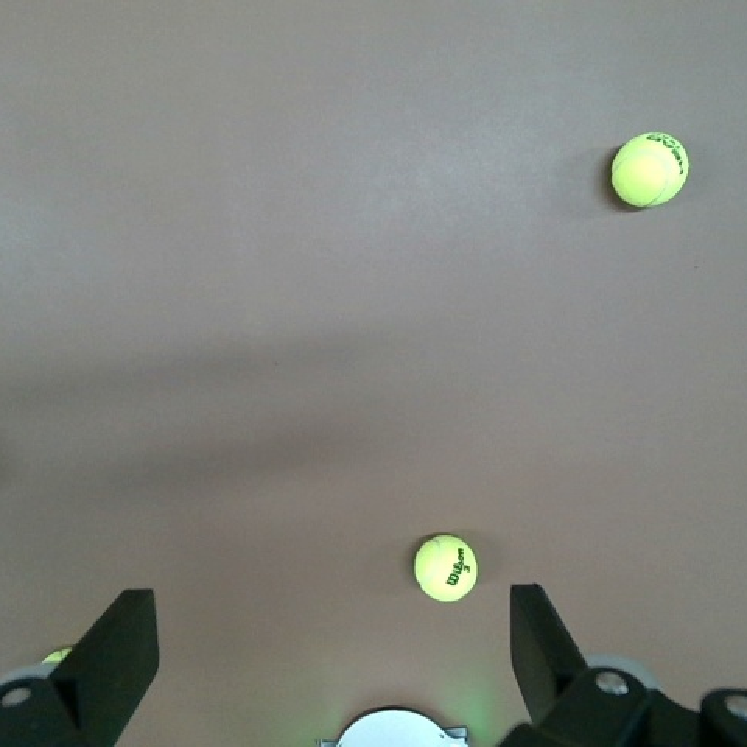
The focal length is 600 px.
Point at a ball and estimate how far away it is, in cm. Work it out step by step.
Pixel: (652, 162)
Opposite edges: (625, 145), (674, 194)
Size in the image = sqrt((674 - 625)^2 + (194 - 145)^2) = 69 px
Physical size: about 6.5 cm
Depth = focal length * physical size / size in the image = 600 * 6.5 / 69 = 56.5 cm
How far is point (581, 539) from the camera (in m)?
0.69
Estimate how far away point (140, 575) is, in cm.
70.3
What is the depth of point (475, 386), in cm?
64.9
